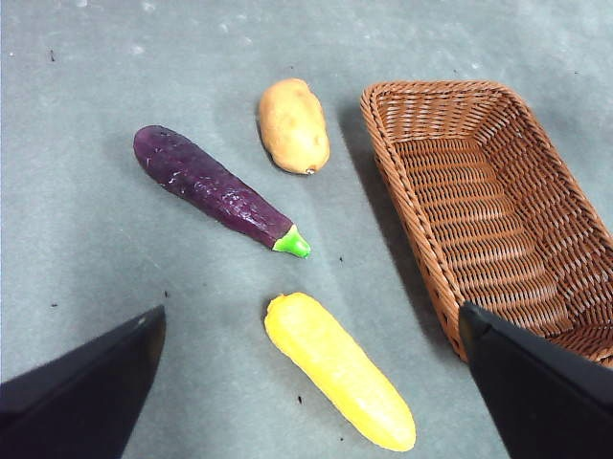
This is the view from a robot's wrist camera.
Question: If your gaze crosses the photo side to side and lands on the eggplant later than the tan potato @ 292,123, which edge is it heading toward, right or left?
Answer: Left.

Question: To approach the eggplant from the side facing the tan potato, do I come in from the right or left, in the camera view?
Answer: Right.

Question: Would cropping away the right half of the photo leave the part of the basket @ 508,236 in it?
Answer: No.

Question: If the robot grabbed at the view's centre and missed the basket @ 508,236, which way should the next attempt move, right or left?
Answer: Right.

